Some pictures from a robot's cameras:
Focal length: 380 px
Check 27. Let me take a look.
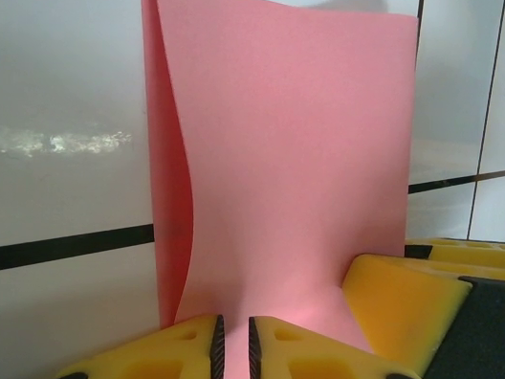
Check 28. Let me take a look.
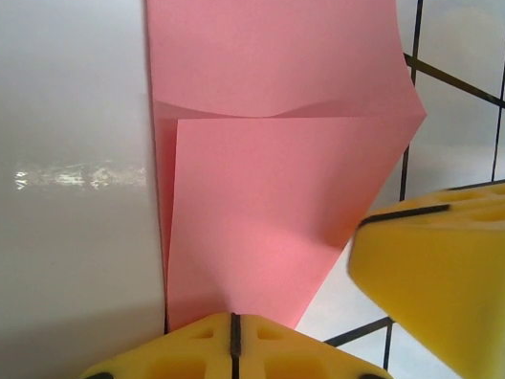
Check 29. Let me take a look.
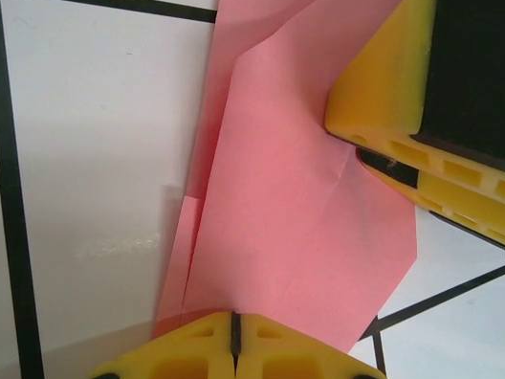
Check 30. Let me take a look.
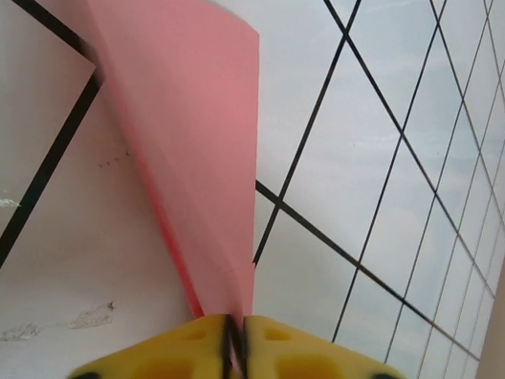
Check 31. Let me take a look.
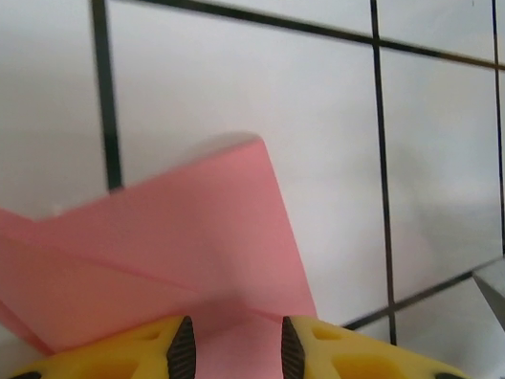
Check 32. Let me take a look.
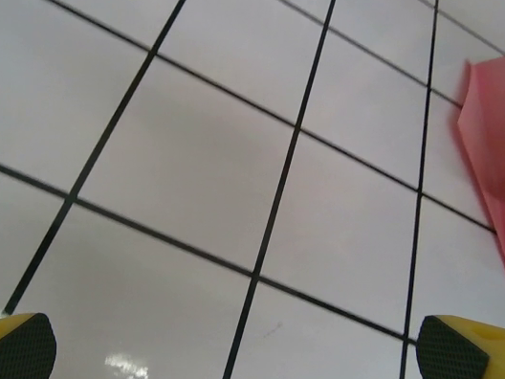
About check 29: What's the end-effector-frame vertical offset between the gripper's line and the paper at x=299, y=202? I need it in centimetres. 2 cm up in the wrist view.
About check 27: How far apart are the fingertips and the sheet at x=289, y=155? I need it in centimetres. Close to 5 cm.
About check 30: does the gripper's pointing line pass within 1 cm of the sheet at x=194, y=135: No
